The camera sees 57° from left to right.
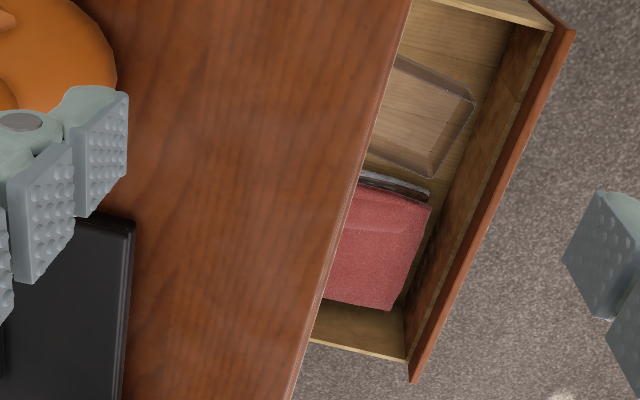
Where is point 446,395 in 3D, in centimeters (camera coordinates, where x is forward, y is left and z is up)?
(177.8, -38.3, -59.2)

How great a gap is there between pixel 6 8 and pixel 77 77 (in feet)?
0.141

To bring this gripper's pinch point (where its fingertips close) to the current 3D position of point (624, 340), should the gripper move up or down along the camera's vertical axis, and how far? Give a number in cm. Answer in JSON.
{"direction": "down", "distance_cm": 3.5}

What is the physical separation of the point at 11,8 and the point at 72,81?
0.042 m

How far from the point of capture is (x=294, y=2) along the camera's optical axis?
311 millimetres

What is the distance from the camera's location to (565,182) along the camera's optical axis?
55.12 inches

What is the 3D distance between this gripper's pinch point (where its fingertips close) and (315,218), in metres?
0.228

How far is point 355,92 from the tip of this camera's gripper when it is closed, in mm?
192

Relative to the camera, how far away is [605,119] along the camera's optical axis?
4.319ft

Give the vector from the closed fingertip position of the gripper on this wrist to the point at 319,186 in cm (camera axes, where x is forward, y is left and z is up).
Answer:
(21.5, 1.0, 0.3)

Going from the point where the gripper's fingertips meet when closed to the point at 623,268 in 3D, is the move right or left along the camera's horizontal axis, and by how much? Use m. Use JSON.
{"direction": "right", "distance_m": 0.058}

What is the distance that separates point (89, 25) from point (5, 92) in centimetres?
6.8

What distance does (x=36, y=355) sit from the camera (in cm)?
42.4

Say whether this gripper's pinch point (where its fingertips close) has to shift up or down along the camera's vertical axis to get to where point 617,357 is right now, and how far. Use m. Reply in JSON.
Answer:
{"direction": "down", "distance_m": 0.039}

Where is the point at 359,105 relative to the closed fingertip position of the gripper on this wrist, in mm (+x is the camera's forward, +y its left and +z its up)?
(187, -13, 49)

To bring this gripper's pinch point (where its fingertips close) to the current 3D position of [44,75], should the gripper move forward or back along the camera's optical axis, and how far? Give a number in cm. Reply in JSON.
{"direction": "forward", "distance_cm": 12.4}

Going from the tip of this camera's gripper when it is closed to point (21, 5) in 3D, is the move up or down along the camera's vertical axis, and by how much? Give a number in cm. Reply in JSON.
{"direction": "up", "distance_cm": 8.8}

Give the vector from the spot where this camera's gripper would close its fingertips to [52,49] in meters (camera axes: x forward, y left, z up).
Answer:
(0.128, 0.136, 0.066)

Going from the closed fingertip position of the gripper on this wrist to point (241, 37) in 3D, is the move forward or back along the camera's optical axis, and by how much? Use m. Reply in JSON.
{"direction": "forward", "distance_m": 0.173}

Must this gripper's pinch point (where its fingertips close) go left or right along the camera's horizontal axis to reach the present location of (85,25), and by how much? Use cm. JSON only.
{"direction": "left", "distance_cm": 13.0}
